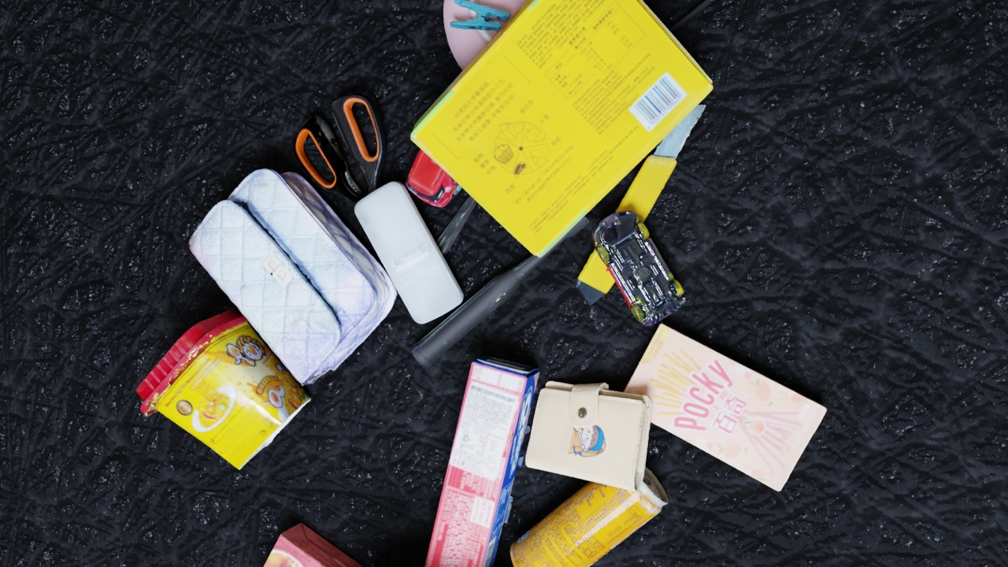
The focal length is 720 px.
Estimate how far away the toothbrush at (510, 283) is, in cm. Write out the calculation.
Opposite edges: (415, 360), (585, 217)
True size across the view ≈ 21.2 cm
Size in pixels = √((585 − 415)² + (360 − 217)²) = 222 px
Distance from the camera = focal length × true size / size in pixels = 720 × 21.2 / 222 = 68.8 cm
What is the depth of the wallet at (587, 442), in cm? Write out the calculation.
Opposite edges: (533, 418), (647, 445)
True size across the view ≈ 10.6 cm
Size in pixels = √((647 − 533)² + (445 − 418)²) = 117 px
Distance from the camera = focal length × true size / size in pixels = 720 × 10.6 / 117 = 65.2 cm
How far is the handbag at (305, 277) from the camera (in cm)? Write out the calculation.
Opposite edges: (229, 196), (359, 345)
True size across the view ≈ 19.6 cm
Size in pixels = √((359 − 229)² + (345 − 196)²) = 198 px
Distance from the camera = focal length × true size / size in pixels = 720 × 19.6 / 198 = 71.3 cm
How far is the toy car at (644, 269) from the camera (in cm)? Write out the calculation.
Opposite edges: (605, 217), (667, 317)
True size across the view ≈ 10.5 cm
Size in pixels = √((667 − 605)² + (317 − 217)²) = 118 px
Distance from the camera = focal length × true size / size in pixels = 720 × 10.5 / 118 = 64.1 cm
